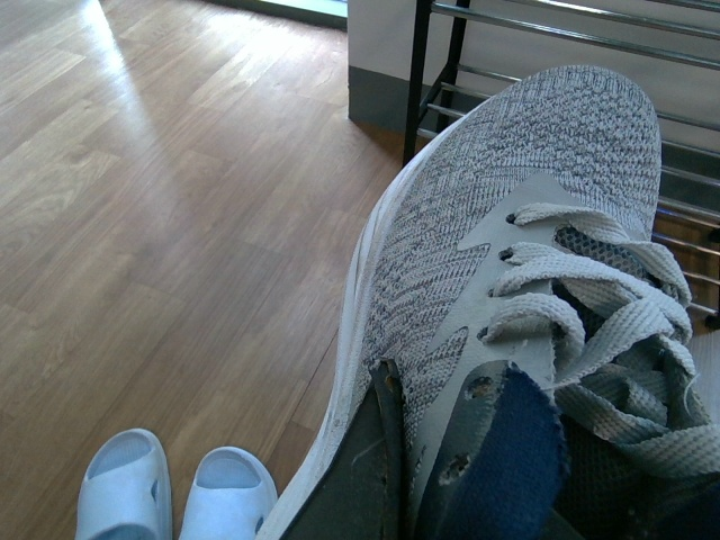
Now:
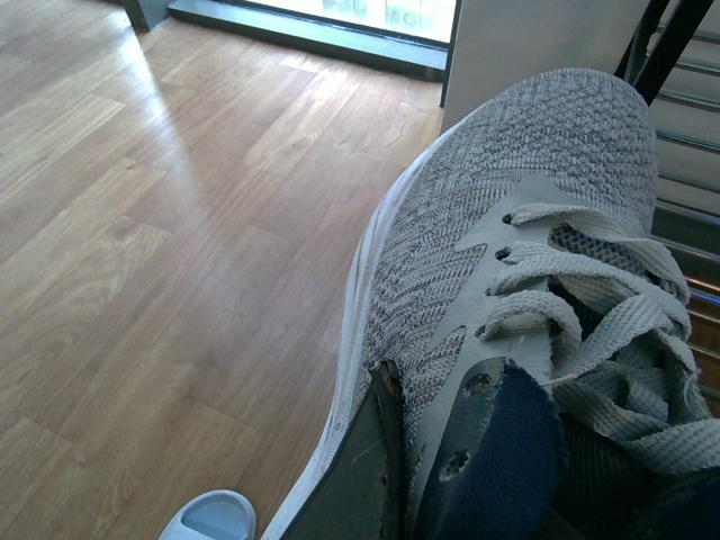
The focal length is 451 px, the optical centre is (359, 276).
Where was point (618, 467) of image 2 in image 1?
on the gripper
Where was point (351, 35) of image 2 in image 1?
out of view
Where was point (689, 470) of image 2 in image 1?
on the gripper
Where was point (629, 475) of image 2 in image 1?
on the gripper
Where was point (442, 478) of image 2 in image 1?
on the gripper
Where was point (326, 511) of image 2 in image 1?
on the gripper
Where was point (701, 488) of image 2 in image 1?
on the gripper
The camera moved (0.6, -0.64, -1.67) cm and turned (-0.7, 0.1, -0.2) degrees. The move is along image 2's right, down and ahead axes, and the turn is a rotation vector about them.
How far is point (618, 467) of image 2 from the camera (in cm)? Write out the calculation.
Same point in image 1: it moves with the camera, so can't triangulate
Estimated depth ≈ 8.1 cm
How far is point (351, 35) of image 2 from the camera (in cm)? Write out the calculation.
Same point in image 1: out of view, so can't triangulate
Estimated depth ≈ 118.3 cm
